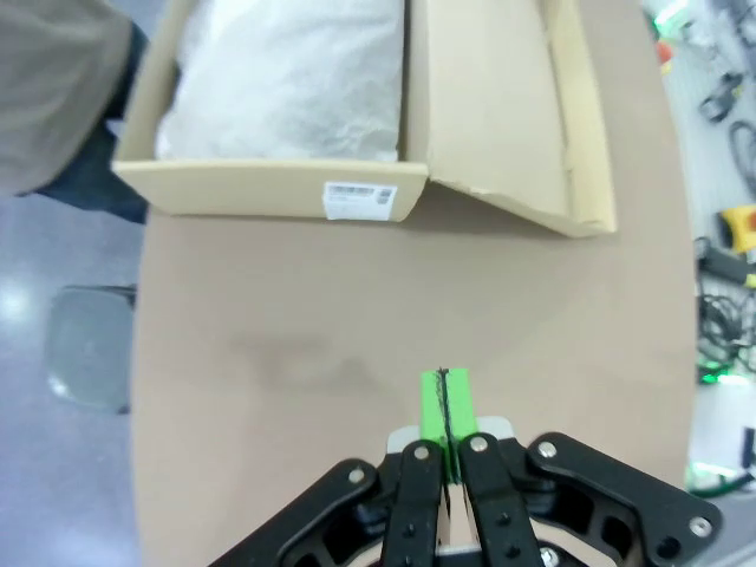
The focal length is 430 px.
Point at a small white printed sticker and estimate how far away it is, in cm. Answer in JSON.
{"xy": [356, 201], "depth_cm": 30.8}
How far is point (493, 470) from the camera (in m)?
0.10
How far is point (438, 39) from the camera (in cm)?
28.4
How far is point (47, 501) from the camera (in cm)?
106.5
